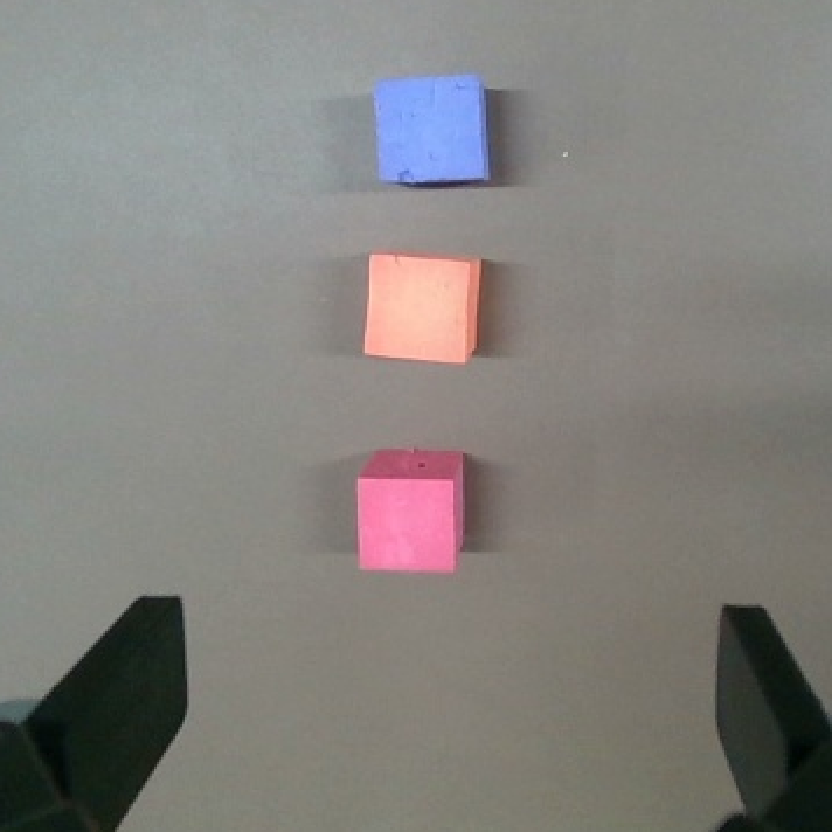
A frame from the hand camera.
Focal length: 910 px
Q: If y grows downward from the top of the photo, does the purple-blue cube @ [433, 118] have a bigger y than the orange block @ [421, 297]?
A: no
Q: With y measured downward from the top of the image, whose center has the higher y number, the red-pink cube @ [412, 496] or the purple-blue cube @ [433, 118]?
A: the red-pink cube
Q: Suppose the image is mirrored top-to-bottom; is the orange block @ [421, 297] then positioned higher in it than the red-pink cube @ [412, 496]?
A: no
